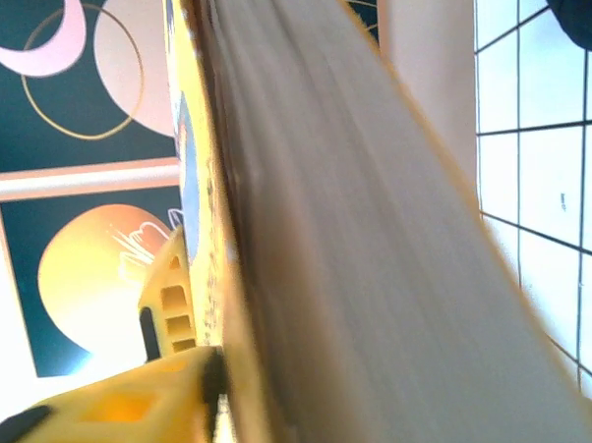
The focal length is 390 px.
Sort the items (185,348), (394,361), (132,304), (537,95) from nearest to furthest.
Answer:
(394,361)
(185,348)
(537,95)
(132,304)

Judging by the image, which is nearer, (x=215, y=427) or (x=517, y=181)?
(x=215, y=427)

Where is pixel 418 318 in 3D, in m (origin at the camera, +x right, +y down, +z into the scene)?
(0.020, 0.016, 0.063)

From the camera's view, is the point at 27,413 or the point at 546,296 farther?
the point at 546,296

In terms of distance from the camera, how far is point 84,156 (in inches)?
23.48

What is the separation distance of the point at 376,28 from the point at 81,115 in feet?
1.483

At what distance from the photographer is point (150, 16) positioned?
0.555 metres

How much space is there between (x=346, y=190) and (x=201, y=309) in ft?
0.283

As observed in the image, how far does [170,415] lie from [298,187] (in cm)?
4.3

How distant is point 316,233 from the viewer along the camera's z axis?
6.8 centimetres

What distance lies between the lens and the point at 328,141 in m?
0.073

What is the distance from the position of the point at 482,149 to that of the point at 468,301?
481 mm

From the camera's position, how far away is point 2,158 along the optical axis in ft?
1.982

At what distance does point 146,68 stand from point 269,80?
1.874 feet

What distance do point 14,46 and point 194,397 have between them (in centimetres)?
70.7

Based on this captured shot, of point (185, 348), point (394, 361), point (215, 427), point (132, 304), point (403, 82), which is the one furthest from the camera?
point (132, 304)

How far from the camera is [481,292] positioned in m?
0.065

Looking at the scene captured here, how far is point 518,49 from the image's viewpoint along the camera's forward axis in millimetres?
379

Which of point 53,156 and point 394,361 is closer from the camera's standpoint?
point 394,361

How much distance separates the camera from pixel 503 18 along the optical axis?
1.327ft

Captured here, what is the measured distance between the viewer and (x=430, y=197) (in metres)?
0.070

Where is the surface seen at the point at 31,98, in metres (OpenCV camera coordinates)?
(-0.400, -0.186, 0.585)

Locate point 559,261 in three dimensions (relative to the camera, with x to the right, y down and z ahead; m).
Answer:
(0.235, 0.036, 0.342)
